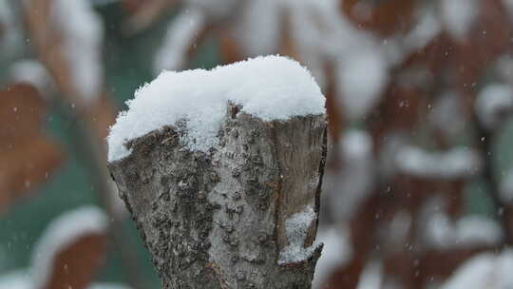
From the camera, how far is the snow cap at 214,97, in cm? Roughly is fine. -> 45cm
